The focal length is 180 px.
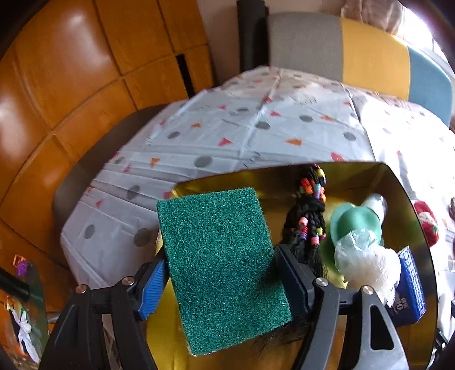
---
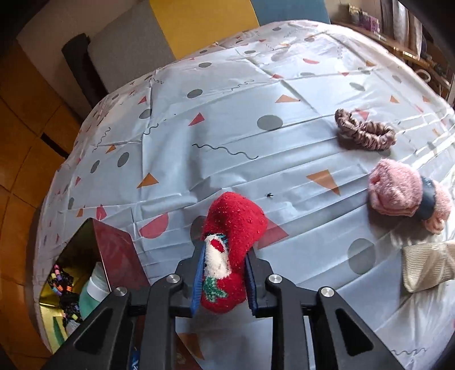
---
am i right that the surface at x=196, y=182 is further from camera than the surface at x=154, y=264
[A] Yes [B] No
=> [A]
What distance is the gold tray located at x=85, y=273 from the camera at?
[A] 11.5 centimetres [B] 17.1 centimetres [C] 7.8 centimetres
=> [B]
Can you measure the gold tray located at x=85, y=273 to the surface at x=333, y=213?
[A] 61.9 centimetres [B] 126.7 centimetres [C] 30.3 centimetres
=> [C]
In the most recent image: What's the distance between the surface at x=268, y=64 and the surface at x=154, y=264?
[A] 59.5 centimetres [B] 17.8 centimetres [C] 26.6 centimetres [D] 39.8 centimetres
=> [D]
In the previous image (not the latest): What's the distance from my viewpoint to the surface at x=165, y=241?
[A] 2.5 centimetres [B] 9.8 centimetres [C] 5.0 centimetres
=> [B]
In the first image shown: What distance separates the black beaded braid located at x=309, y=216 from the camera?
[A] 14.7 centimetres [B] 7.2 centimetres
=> [A]
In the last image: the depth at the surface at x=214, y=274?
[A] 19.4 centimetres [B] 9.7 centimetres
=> [B]
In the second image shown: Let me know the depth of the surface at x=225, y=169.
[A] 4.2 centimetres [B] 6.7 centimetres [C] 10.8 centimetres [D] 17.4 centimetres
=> [D]
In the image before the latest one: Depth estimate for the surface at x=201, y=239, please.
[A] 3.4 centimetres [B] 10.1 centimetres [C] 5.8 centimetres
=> [B]
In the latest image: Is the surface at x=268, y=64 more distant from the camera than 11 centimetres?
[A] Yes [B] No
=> [A]
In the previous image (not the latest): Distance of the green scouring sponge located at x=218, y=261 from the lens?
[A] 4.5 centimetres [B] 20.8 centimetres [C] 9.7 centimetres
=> [C]
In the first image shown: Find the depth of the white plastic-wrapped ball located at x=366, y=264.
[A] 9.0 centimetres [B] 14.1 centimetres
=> [A]
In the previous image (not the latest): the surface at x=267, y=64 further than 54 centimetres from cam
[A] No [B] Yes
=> [B]
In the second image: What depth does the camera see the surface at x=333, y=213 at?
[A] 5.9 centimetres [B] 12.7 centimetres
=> [B]
